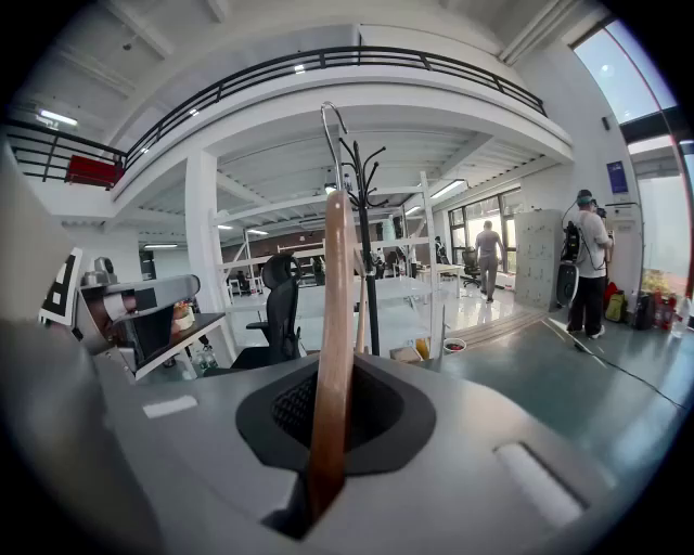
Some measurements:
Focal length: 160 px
<question>Work out how far the surface at (386, 355) is from the camera's viewpoint. Give it in feet.</question>
<answer>I'd estimate 5.1 feet.</answer>
<question>Work out how far the surface at (268, 134) is from the camera's viewpoint. Give it in feet.</question>
<answer>I'd estimate 3.8 feet.</answer>
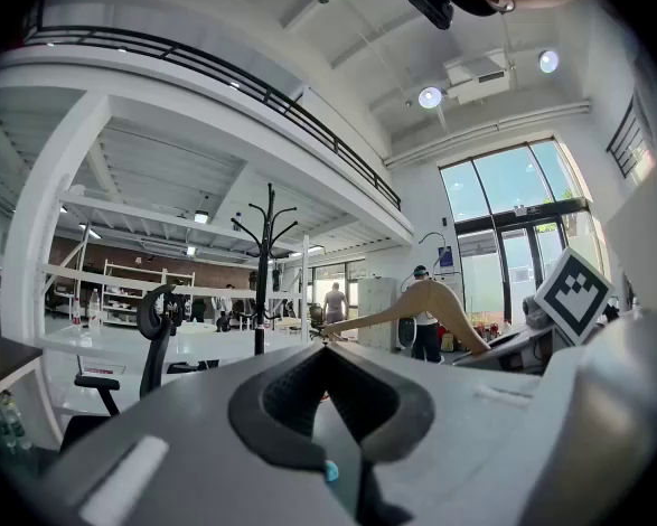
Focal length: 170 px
<question>Work out how far the surface at (325, 210) is from the camera's viewpoint. Give it in feet.</question>
<answer>I'd estimate 9.4 feet.</answer>
<question>Work out how far the surface at (191, 326) is from the camera's viewpoint. Give it in feet.</question>
<answer>I'd estimate 8.4 feet.</answer>
